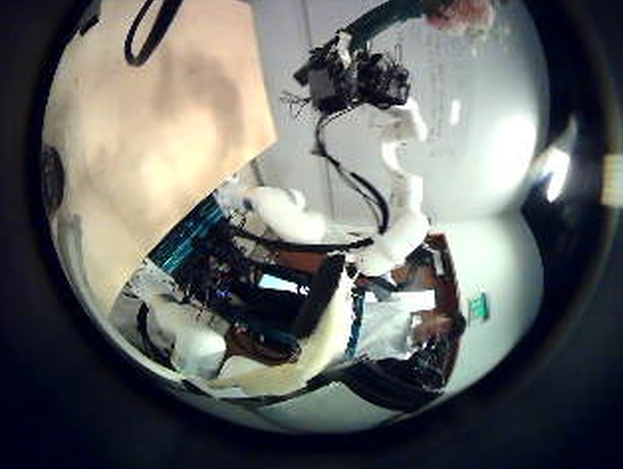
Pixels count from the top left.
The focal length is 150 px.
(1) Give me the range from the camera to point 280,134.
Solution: ~1059 mm
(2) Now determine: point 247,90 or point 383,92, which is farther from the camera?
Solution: Point 247,90
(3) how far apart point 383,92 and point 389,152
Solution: ~216 mm
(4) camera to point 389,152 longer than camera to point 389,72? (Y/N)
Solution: Y
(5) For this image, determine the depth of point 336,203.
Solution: ~1534 mm
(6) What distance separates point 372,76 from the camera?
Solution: ~144 mm
